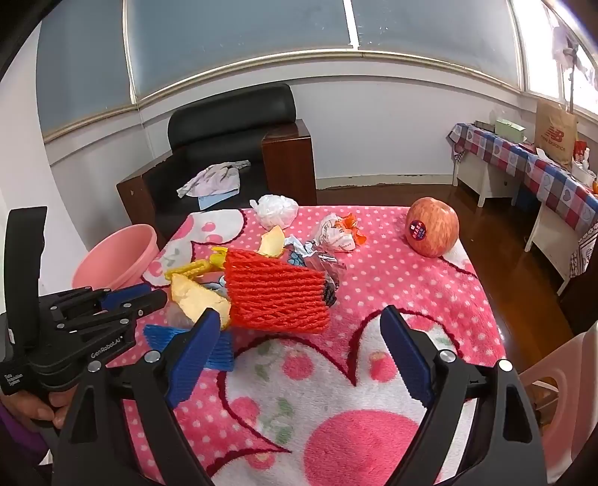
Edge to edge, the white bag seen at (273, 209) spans 0.069 m.
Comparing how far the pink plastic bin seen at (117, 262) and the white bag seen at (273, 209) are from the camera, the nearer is the white bag.
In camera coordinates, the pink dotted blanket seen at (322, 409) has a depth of 0.161 m.
